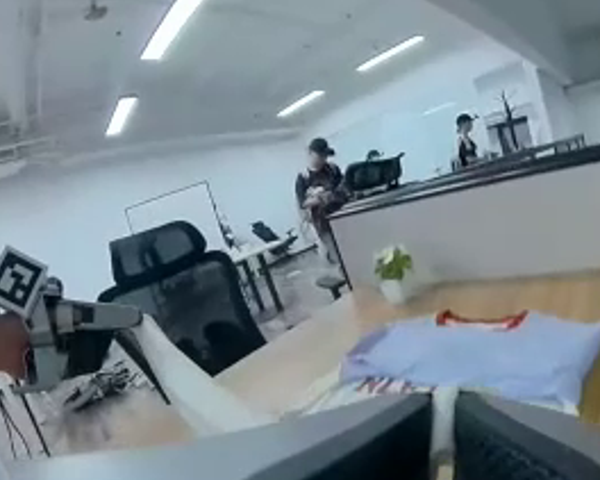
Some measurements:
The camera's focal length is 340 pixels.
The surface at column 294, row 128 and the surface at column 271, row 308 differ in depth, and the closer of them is the surface at column 271, row 308.
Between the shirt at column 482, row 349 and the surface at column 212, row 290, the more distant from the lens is the surface at column 212, row 290.
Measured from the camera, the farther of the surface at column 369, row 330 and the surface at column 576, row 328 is the surface at column 369, row 330.
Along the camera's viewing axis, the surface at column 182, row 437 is 0.591 m out.
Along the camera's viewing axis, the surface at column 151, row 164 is 5.883 m out.
